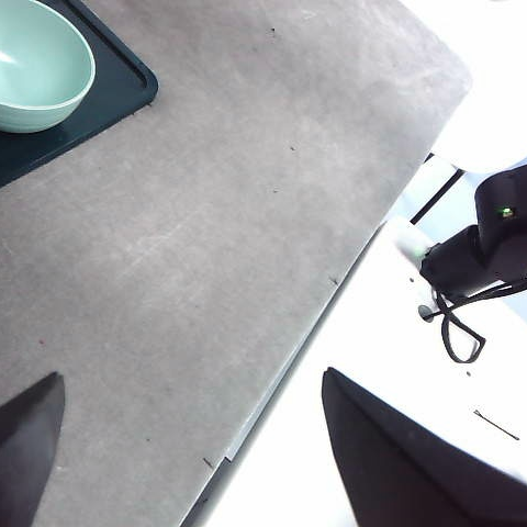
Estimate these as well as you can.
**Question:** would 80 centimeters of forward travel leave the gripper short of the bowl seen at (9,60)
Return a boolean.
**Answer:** false

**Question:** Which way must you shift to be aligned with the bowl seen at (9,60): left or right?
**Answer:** Left!

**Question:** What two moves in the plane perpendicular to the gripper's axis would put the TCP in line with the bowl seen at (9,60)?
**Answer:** 15.9 centimeters to the left, 8.4 centimeters up

